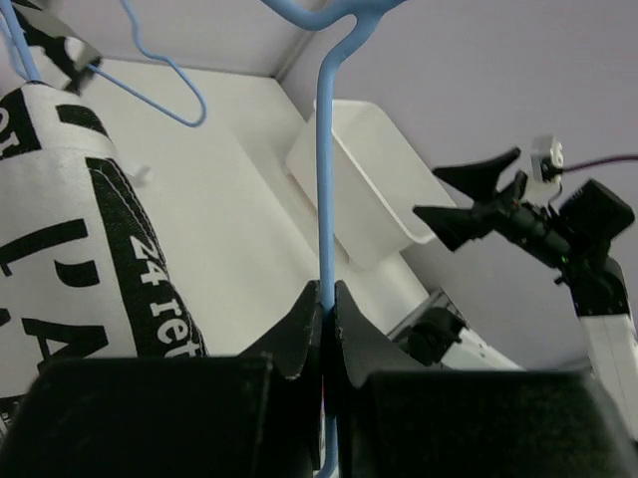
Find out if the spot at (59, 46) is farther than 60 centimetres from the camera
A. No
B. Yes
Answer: A.
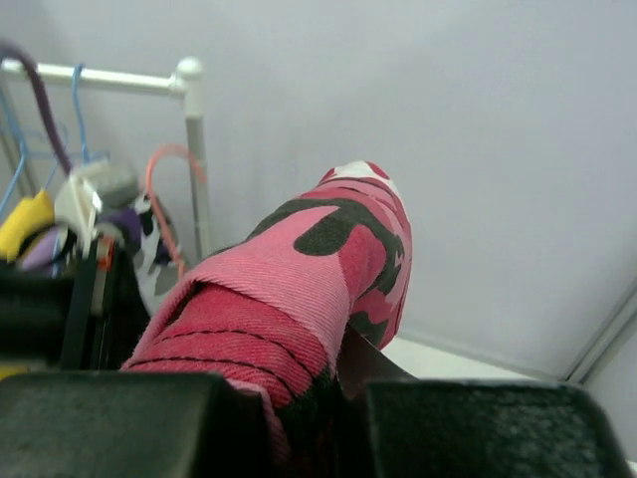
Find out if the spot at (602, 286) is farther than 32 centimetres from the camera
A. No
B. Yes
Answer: B.
